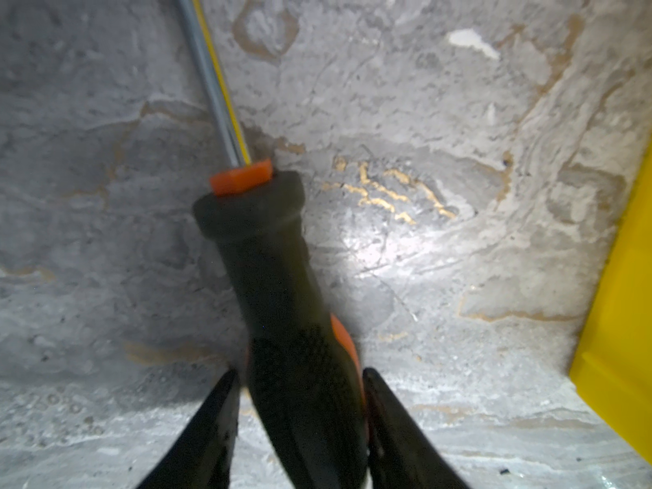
distance from camera to the surface at (20, 294) (cm) = 7.0
Distance (the surface at (417, 292), the surface at (606, 30)) (cm) = 7.8
measured depth of the surface at (87, 456) (cm) = 9.5
the surface at (606, 30) depth estimate (cm) = 7.2
the surface at (117, 408) observed depth (cm) = 9.0
the surface at (165, 442) z distance from camera (cm) = 9.9
closest to lens, the surface at (417, 292) or the surface at (50, 47) = surface at (50, 47)
